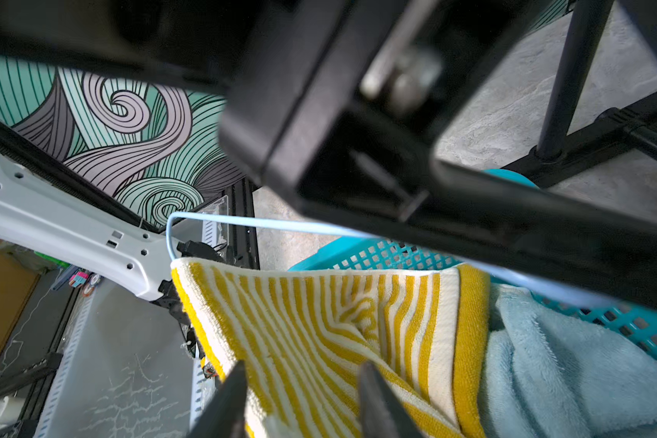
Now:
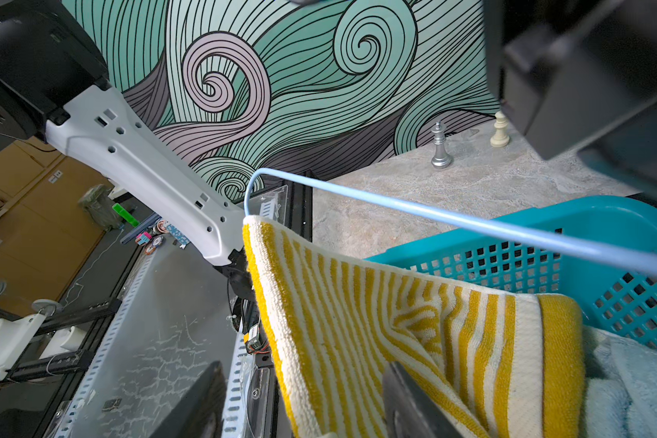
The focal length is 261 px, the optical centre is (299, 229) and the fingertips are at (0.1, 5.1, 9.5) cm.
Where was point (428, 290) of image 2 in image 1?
[369, 283]
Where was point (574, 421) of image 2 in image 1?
[475, 376]
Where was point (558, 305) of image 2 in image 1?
[473, 271]
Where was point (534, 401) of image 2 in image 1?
[446, 364]
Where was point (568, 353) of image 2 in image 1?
[477, 315]
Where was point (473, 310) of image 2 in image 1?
[409, 293]
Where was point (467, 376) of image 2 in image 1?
[400, 354]
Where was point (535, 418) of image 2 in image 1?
[446, 380]
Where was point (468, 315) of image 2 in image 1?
[405, 298]
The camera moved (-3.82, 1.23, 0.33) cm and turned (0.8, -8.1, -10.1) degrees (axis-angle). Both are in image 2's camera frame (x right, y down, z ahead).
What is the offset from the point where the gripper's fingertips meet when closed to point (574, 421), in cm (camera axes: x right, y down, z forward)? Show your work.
In image 1: (475, 376)
Lens distortion: small
Without the rotation = (475, 376) rotated by (-0.8, 8.1, 10.1) degrees = (503, 433)
Disparity in x = 503 − 574 = -71 px
Pixels from centre = 503 − 299 = 204 px
Depth = (focal length × move right − pixels from centre × move ahead) ÷ disparity = (261 × (-3.82) − 204 × 0.33) ÷ (-71) = (-997.02 − 67.32) ÷ (-71) = -1064.34 ÷ (-71) = 15.0 cm
Right of the camera ≈ 15.9 cm
Down from the camera ≈ 10.4 cm
Offset = (right, down, depth) − fingertips = (15.9, 10.4, 15.0) − (0.1, 5.1, 9.5) = (15.8, 5.3, 5.5) cm
Between the fingers? no
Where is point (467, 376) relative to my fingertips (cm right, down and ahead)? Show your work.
In image 1: (400, 354)
Lens distortion: small
Without the rotation = (400, 354) rotated by (-0.8, 8.1, 10.1) degrees = (420, 387)
Disparity in x = 420 − 467 = -47 px
Pixels from centre = 420 − 299 = 121 px
Depth = (focal length × move right − pixels from centre × move ahead) ÷ disparity = (261 × (-3.82) − 121 × 0.33) ÷ (-47) = (-997.02 − 39.93) ÷ (-47) = -1036.95 ÷ (-47) = 22.1 cm
Right of the camera ≈ 14.3 cm
Down from the camera ≈ 11.7 cm
Offset = (right, down, depth) − fingertips = (14.3, 11.7, 22.1) − (0.1, 5.1, 9.5) = (14.2, 6.6, 12.6) cm
Between the fingers? no
